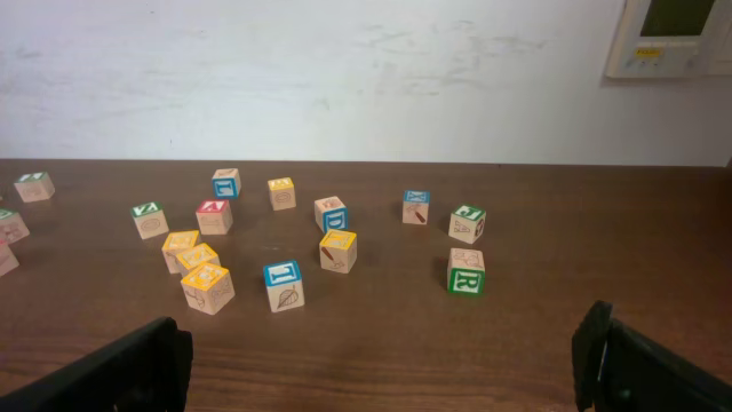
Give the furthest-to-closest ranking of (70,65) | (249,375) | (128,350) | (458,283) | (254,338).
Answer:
1. (70,65)
2. (458,283)
3. (254,338)
4. (249,375)
5. (128,350)

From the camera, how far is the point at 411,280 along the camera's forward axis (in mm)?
366

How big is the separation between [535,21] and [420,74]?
17.4 cm

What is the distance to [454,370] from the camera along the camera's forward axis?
277 millimetres

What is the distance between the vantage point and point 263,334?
12.14 inches

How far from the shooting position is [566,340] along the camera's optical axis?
302mm

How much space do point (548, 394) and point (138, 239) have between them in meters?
0.44

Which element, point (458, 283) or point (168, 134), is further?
point (168, 134)

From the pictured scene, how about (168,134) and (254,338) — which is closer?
(254,338)

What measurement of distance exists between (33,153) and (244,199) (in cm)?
44.5

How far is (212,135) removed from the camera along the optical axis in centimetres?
61.9

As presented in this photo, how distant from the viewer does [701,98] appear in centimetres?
56.4

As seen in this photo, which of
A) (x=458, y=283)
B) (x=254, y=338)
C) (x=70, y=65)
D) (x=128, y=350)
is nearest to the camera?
(x=128, y=350)

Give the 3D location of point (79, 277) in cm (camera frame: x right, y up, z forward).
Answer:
(-28.8, -7.4, 37.4)

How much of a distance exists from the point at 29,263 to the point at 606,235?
0.65 metres

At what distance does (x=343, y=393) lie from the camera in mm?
262

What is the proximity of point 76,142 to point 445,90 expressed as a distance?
629mm

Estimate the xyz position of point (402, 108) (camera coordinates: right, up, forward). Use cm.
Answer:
(6.2, 15.3, 58.6)

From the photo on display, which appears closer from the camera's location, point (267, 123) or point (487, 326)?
point (487, 326)

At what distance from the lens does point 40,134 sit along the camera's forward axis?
2.064ft

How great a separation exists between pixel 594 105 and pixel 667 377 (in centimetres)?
62.3

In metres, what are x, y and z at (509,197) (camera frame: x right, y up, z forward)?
(0.205, 0.010, 0.518)

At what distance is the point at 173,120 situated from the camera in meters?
0.61
